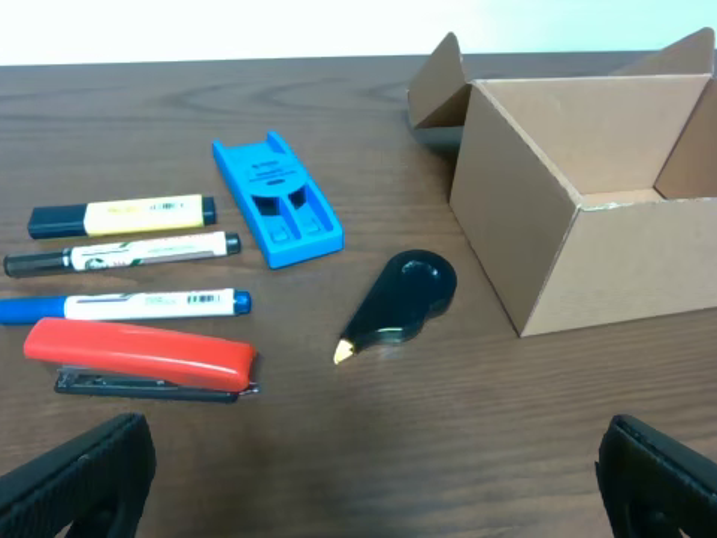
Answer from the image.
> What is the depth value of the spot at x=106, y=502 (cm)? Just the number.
8.3
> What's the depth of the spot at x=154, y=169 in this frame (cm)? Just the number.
39.6
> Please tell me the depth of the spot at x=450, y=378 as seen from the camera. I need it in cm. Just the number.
26.6
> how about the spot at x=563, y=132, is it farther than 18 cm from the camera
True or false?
true
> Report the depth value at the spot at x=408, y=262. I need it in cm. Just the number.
30.6
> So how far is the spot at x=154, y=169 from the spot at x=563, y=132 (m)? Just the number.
0.319
